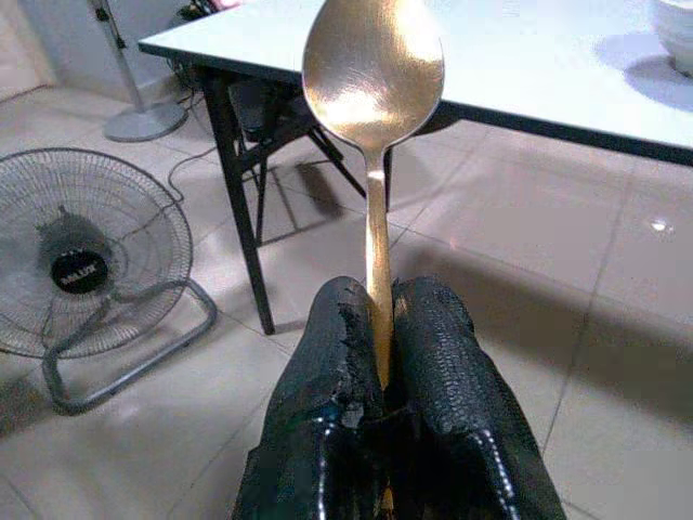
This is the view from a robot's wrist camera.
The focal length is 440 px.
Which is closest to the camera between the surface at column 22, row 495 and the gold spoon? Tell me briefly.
the gold spoon

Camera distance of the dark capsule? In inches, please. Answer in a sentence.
This image doesn't seem to have a dark capsule in it.

